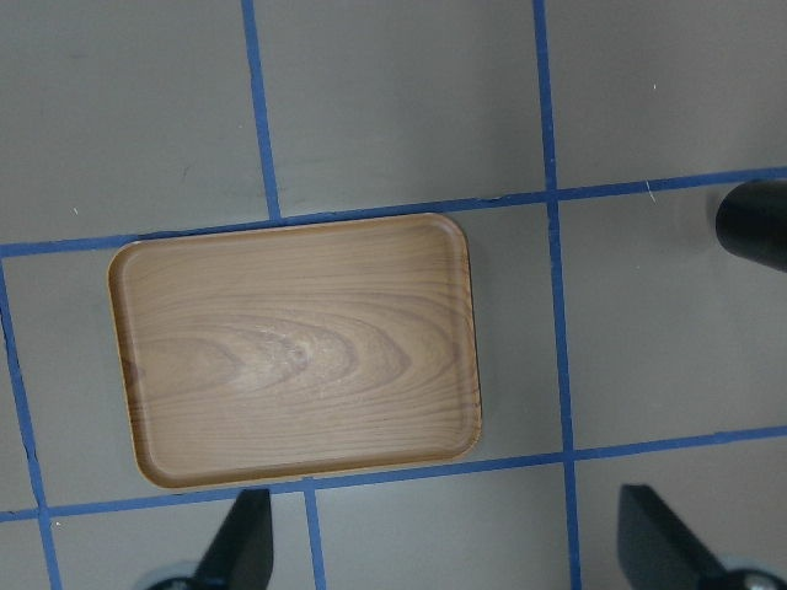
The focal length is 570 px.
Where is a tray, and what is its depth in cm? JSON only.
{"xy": [308, 349], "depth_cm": 51.2}
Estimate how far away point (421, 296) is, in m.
0.509
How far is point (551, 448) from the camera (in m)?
0.534
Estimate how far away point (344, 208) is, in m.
0.500
